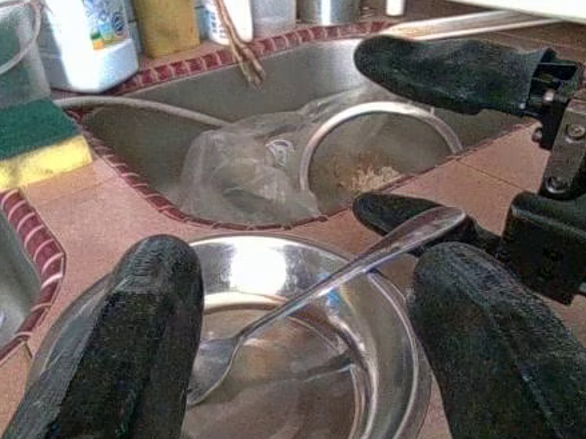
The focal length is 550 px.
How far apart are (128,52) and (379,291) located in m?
0.41

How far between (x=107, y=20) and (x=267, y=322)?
0.39 m

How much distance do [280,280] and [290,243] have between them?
0.02m

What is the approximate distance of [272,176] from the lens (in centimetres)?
54.3

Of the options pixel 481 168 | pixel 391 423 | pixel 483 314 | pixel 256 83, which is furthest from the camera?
pixel 256 83

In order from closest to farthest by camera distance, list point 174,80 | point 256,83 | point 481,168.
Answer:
point 481,168, point 174,80, point 256,83

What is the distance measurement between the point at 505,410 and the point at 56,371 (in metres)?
0.06

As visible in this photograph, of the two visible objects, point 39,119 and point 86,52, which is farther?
point 86,52

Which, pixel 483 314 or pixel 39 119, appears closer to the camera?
pixel 483 314

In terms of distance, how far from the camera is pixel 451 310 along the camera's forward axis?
8.9 centimetres

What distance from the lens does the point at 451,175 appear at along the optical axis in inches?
13.60

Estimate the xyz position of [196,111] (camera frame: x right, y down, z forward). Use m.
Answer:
(-0.107, -0.119, 0.587)

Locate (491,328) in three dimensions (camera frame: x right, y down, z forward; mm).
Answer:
(27, 15, 75)

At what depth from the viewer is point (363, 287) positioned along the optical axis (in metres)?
0.23

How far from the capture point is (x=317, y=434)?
0.20 metres

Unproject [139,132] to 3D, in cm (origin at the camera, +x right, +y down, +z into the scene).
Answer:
(-15.6, -8.8, 53.7)

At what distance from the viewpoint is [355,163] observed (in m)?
0.61

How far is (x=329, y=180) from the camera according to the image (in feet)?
1.94

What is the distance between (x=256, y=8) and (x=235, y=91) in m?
0.10

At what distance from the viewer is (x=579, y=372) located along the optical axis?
66mm

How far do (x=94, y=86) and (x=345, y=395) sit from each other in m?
0.41

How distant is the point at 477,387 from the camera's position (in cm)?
7.9

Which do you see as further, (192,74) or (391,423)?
(192,74)
